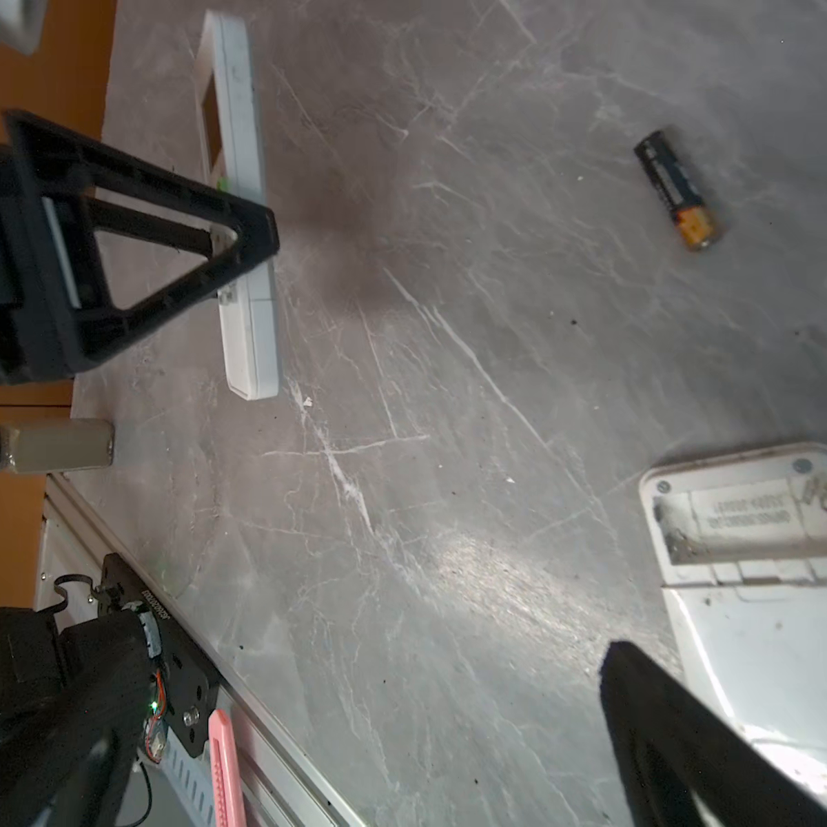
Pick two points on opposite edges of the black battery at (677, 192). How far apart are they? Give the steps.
Real span: about 4.3 cm
Endpoints: (646, 136), (707, 245)
Apparent span = sqrt((707 - 646)^2 + (245 - 136)^2) = 125 px
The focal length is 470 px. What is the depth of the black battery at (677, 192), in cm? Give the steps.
Depth = focal length * real span / apparent span = 470 * 4.3 / 125 = 16.2 cm
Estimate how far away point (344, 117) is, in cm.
27.7
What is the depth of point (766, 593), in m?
0.140
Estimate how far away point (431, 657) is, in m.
0.232
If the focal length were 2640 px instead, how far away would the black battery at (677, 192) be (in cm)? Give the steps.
Depth = focal length * real span / apparent span = 2640 * 4.3 / 125 = 90.8 cm
